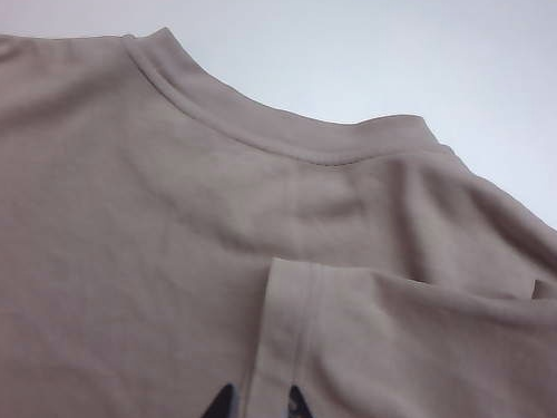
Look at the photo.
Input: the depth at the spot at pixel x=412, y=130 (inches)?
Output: 10.3 inches
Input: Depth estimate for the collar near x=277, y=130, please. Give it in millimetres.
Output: 288 millimetres
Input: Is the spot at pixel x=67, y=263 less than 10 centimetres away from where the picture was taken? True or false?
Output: false
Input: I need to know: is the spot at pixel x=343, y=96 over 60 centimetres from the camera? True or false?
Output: false
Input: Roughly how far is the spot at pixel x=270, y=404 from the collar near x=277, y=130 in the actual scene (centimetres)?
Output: 14.4 centimetres
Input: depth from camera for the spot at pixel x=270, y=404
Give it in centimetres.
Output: 24.4 centimetres
